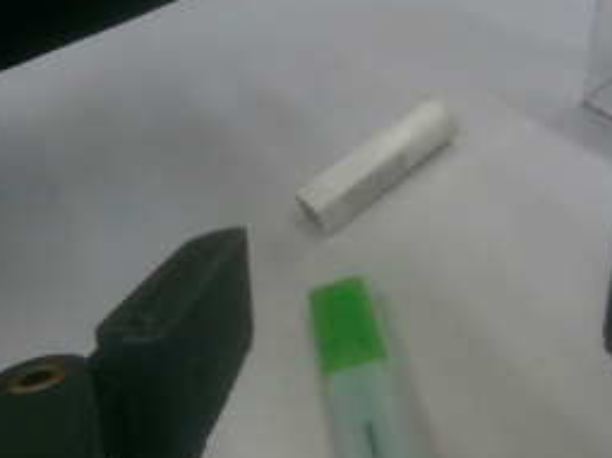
Which is nearer to us in this shot, the white tube at (378, 164) or the green highlighter at (366, 404)?
the green highlighter
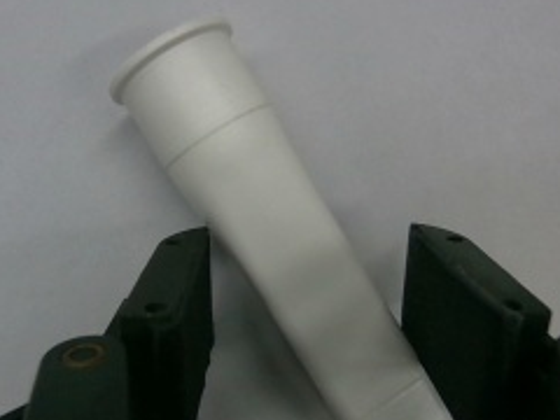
Which is nearer to us in this shot, the white tube at (276, 267) or pixel (544, 404)?
pixel (544, 404)
